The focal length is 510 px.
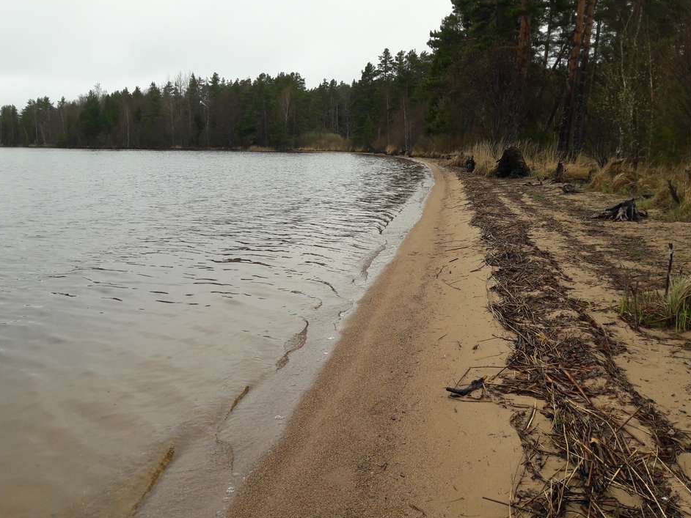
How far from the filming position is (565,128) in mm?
19306

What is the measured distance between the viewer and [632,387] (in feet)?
10.5

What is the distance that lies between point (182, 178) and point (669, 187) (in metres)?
26.4

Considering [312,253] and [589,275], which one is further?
[312,253]

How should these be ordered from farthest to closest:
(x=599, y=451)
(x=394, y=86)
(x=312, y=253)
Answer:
(x=394, y=86)
(x=312, y=253)
(x=599, y=451)

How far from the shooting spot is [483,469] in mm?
2687

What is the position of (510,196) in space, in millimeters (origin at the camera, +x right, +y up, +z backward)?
(4762, 1797, -14368)

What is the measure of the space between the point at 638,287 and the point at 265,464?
396 cm

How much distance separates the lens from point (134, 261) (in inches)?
345

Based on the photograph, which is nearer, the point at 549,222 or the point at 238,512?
the point at 238,512

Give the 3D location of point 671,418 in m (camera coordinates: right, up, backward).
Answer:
(1.83, -0.90, -2.80)

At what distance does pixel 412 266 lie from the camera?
784 centimetres

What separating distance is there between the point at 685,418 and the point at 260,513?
7.73ft

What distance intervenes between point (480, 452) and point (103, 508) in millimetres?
2035

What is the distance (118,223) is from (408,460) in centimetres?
1215

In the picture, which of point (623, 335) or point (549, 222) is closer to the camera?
point (623, 335)

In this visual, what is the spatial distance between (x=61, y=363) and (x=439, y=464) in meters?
3.58

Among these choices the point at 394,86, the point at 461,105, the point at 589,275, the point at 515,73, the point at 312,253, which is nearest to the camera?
the point at 589,275

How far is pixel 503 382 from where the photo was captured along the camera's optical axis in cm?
355

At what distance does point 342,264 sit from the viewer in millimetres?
8565

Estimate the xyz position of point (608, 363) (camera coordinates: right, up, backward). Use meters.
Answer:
(1.86, -0.74, -3.54)

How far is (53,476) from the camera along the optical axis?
310 centimetres

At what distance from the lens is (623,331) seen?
404 centimetres
